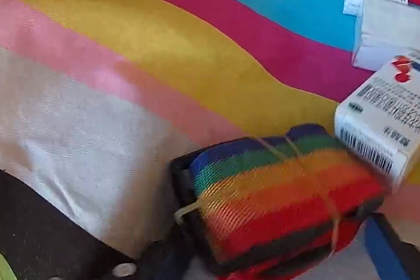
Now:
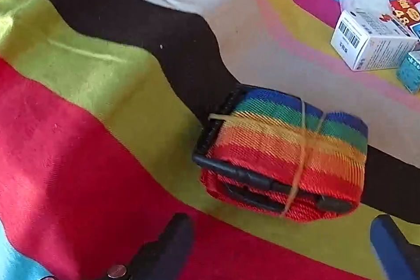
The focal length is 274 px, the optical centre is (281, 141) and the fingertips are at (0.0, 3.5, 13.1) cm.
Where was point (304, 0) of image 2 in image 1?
[298, 75]
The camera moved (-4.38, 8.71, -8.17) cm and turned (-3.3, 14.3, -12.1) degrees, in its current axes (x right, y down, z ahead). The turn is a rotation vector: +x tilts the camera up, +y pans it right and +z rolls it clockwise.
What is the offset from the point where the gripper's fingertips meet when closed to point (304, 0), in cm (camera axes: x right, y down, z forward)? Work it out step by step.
In image 1: (298, 75)
Lens distortion: noticeable, but triangulation still works here
Without the rotation = (298, 75) rotated by (3.3, -14.3, 12.1) degrees = (245, 55)
Parallax in x = 245 - 304 = -59 px
Pixels from centre = 245 - 281 = -36 px
Depth = (focal length · move right - pixels from centre · move ahead) / parallax = (274 · (-4.38) - (-36) · (-8.17)) / (-59) = (-1200.12 - 294.12) / (-59) = -1494.24 / (-59) = 25.3 cm
Right of the camera ≈ 2.3 cm
Down from the camera ≈ -14.4 cm
Offset = (right, down, depth) - fingertips = (2.3, -14.4, 25.3) - (0.0, 3.5, 13.1) = (2.3, -17.9, 12.2) cm
Would closing now pinch that exact spot? no
